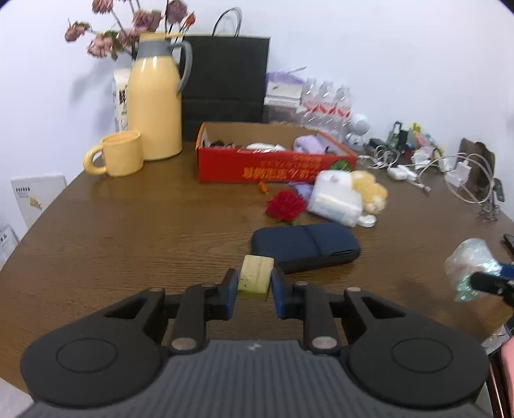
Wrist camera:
### If the image were flipped so that up becomes down, which side of the red flower located at [284, 205] would the yellow plush toy be on, right or left?
right

### To nest the red flower located at [284, 205] onto the yellow mug, which horizontal direction must the red flower located at [284, 205] move as the camera sees it: right or left?
left

### If this photo were printed on thin paper and viewed from the printed side, on which side would the yellow jug be: left or right?
left

### Using a depth slice that isolates whichever of the yellow jug and the small pale-yellow block located at [256, 273] is nearer, would the slice contain the small pale-yellow block located at [256, 273]?
yes

### To tow the yellow jug closer to the centre of the photo, which side of it should the rope be tied to, right or left?
right

### To find the yellow mug in the image after spotting the yellow plush toy, should I look right or left?
left

